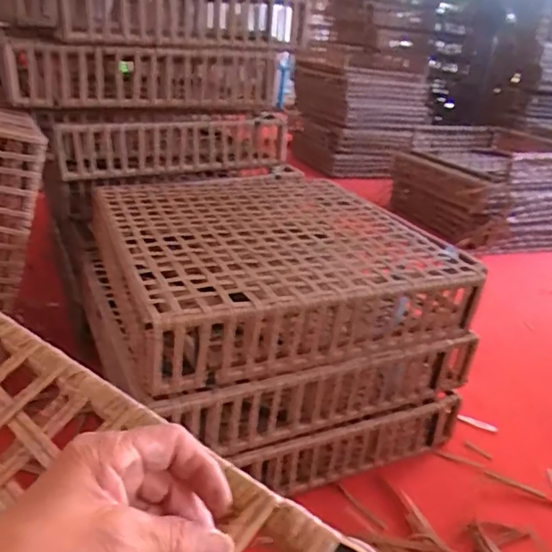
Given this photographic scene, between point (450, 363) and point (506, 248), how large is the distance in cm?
137.9

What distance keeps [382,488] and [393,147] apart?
6.917 feet

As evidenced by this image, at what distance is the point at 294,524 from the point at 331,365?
2.203 feet

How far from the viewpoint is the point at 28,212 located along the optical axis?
1.009m

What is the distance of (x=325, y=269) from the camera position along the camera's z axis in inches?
37.54

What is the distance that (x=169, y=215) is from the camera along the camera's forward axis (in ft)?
3.613

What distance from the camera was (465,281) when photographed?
0.973 metres

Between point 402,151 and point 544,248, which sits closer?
point 544,248

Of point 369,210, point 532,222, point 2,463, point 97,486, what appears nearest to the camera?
point 97,486

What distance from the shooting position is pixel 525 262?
7.545 feet

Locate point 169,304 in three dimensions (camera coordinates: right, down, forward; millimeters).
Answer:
(-157, 42, 796)

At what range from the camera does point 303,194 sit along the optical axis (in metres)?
1.304

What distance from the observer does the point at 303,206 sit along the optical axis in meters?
1.230

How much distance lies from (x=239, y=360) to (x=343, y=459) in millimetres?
381

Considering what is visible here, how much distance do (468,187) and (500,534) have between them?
157.9 cm

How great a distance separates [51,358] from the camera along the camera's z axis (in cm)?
38.4

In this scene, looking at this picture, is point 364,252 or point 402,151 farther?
point 402,151

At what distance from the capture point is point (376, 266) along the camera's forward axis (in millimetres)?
998

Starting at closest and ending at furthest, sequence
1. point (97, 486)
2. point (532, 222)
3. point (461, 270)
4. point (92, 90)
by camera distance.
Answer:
point (97, 486) < point (461, 270) < point (92, 90) < point (532, 222)

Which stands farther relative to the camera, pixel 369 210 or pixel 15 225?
pixel 369 210

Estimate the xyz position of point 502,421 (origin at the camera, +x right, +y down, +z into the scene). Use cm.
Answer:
(56.7, 36.4, 134.8)

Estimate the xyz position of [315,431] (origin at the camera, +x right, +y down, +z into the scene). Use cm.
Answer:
(7.5, 29.3, 101.0)

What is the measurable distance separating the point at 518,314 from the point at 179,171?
4.114 ft
